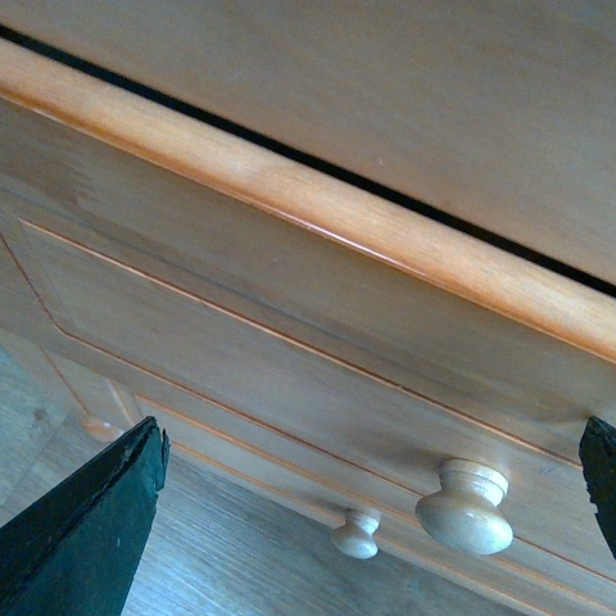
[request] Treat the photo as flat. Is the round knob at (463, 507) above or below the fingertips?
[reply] Below.
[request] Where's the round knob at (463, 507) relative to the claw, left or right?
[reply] Right.
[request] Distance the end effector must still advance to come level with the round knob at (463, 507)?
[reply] 0.006 m.
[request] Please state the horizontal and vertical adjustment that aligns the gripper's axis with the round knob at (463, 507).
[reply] Right 0.026 m, down 0.031 m.
